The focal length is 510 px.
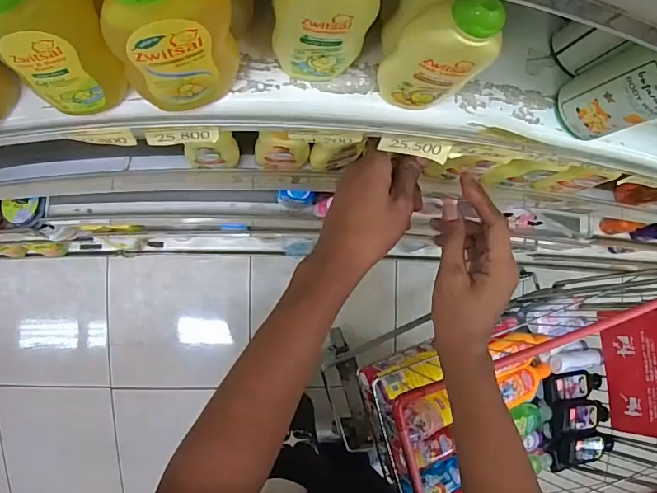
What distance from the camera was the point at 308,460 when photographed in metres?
1.281

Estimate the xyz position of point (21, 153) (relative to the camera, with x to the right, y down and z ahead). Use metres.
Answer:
(-0.358, -0.123, 0.509)

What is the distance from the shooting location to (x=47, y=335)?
4.395 feet

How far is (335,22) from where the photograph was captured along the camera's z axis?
0.795ft

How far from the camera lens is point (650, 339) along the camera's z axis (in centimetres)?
76.9

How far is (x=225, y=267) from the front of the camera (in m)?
1.460

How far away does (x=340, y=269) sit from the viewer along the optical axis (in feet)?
1.300

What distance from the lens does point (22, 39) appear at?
20.0 cm

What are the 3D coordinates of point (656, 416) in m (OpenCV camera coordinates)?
(0.621, 0.302, 0.770)

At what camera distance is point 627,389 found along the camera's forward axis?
0.831 m

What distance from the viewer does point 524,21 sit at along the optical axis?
1.162ft

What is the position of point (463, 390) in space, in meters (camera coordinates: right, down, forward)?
(0.110, 0.116, 0.390)
